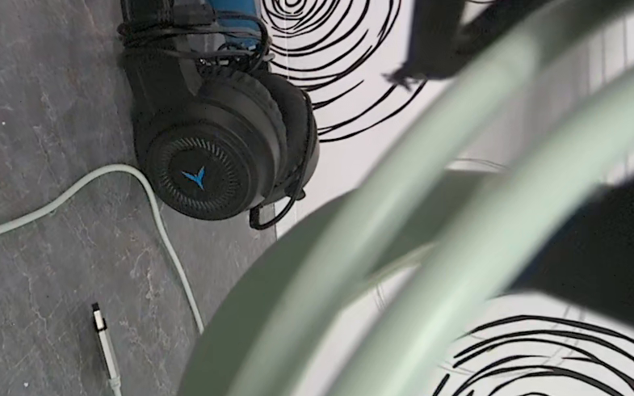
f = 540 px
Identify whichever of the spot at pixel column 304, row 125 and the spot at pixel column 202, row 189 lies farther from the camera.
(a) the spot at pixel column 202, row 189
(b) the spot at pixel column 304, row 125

(b)

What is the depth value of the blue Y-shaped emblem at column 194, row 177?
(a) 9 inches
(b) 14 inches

(b)

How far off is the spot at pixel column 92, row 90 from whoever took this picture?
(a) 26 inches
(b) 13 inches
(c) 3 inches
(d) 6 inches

(b)

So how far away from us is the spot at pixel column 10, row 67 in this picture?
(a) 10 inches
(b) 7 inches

(a)

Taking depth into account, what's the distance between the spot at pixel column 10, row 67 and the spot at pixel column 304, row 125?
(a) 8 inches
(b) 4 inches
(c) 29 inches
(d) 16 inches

(a)

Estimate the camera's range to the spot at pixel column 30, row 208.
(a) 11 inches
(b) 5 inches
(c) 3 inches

(a)

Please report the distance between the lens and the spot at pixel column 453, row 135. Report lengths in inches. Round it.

3 inches

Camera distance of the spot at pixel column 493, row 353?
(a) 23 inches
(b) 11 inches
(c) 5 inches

(a)

